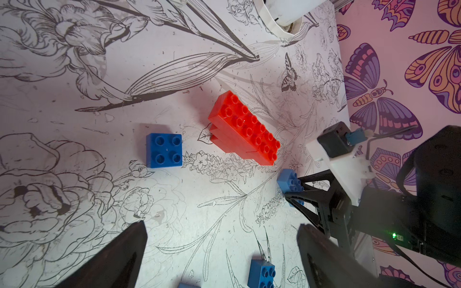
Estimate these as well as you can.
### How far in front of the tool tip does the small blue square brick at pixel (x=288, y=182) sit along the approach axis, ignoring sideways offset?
Looks like 16.0 centimeters.

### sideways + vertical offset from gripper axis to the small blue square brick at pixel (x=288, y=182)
You'd move 11.6 centimeters to the right and 10.0 centimeters down.

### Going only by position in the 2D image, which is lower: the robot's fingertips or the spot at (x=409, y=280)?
The spot at (x=409, y=280) is lower in the 2D image.

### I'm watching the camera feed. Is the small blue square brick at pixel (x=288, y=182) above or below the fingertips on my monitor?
In the image, the small blue square brick at pixel (x=288, y=182) is above the fingertips.

